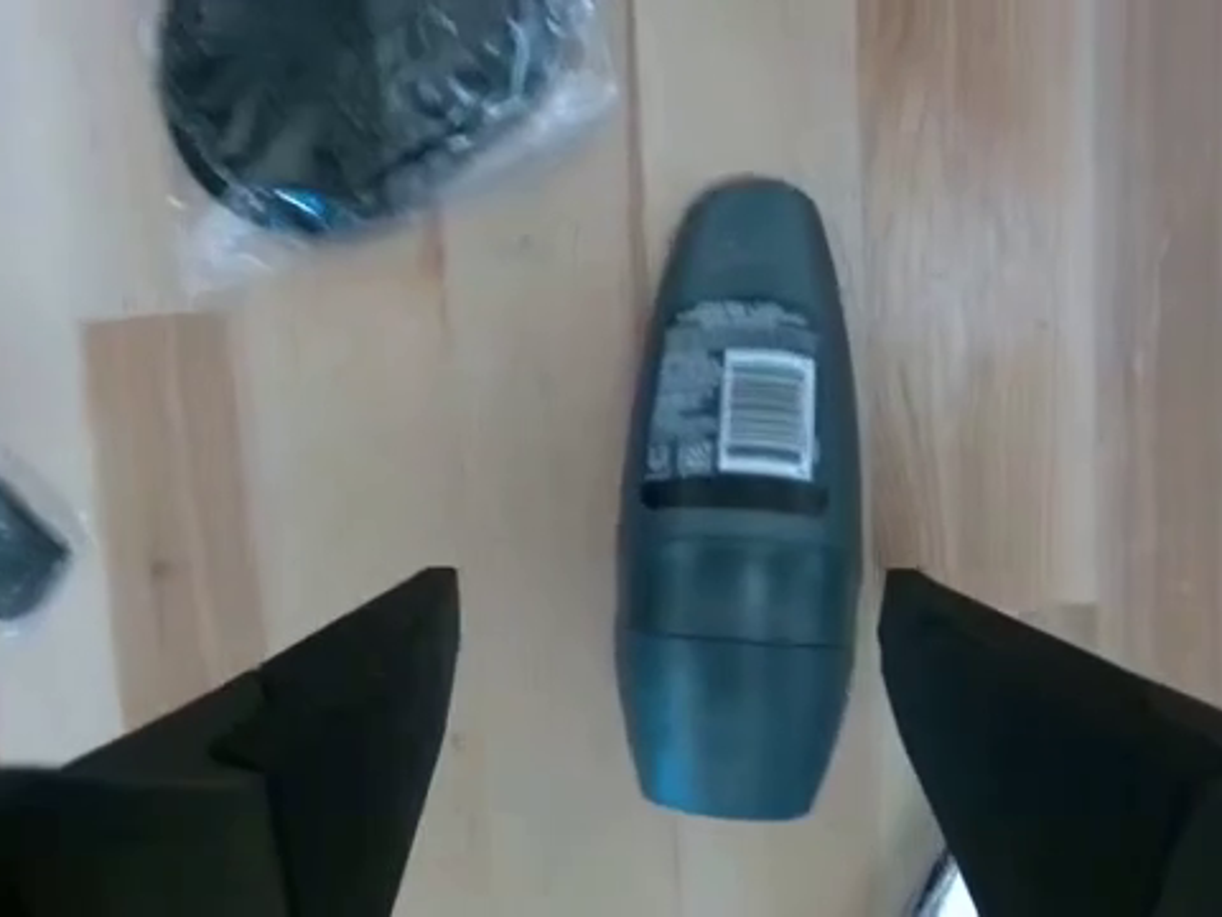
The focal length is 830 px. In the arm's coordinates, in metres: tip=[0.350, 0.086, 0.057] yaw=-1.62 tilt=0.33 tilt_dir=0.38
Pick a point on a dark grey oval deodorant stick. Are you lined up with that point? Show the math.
Dark grey oval deodorant stick: at (739, 526)
Where the gripper would land: (678, 559)
Gap right in the image ≈ 0.010 m
Gap up in the image ≈ 0.006 m
Image right, in the arm's axes = (cos(yaw), sin(yaw)) = (cos(-1.62), sin(-1.62)) = (-0.049, -0.999)
Image up, in the arm's axes = (-sin(yaw), cos(yaw)) = (0.999, -0.049)
Move = gap right × image right + gap up × image up = 0.010 × (-0.049, -0.999) + 0.006 × (0.999, -0.049) = (0.006, -0.010) m
Target = tip + move = (0.350, 0.086) + (0.006, -0.010) = (0.356, 0.076) m
Distance to move = √(0.006² + (-0.010)²) = 0.012 m
Lined up (within 0.02 m)? 0.012 < 0.02, so yes
